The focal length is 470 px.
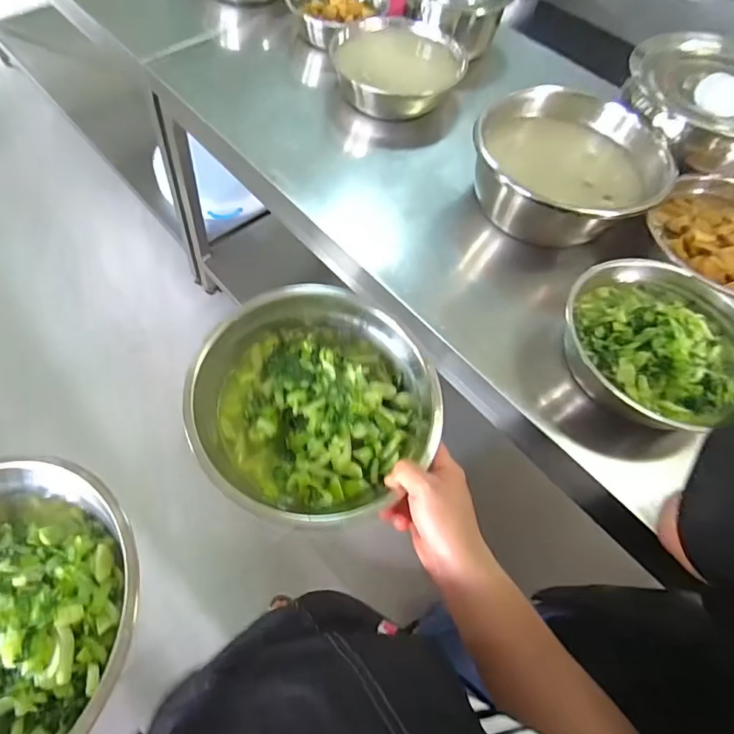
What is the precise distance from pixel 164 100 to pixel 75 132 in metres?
1.190

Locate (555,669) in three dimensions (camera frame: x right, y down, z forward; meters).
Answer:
(0.124, 0.207, 0.338)

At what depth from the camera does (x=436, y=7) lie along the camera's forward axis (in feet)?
3.392

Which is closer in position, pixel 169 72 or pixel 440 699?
pixel 440 699

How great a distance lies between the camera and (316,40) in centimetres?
106.3

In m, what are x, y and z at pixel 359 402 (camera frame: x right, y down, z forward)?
(-0.011, 0.036, 0.458)

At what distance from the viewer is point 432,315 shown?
31.67 inches

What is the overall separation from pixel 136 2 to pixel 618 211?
75.57 inches

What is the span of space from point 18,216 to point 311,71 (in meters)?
1.419

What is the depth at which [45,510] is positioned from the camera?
1.169 feet

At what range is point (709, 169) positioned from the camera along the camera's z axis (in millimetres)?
925

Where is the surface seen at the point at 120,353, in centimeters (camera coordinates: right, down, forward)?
(-81.5, -4.4, 142.9)

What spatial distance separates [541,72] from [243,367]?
1193 millimetres

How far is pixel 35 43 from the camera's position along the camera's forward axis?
1.901m

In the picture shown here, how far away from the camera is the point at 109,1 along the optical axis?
1.672 metres

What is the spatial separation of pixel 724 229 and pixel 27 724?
1061 mm

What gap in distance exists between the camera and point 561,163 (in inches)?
34.27

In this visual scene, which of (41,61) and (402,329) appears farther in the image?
(41,61)

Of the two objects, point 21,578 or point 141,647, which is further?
point 141,647

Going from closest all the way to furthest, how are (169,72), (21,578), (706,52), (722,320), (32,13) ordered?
(21,578) < (722,320) < (706,52) < (169,72) < (32,13)

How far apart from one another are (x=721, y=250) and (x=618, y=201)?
163 millimetres

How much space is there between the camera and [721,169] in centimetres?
92.0

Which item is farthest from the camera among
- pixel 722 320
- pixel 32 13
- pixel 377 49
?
pixel 32 13
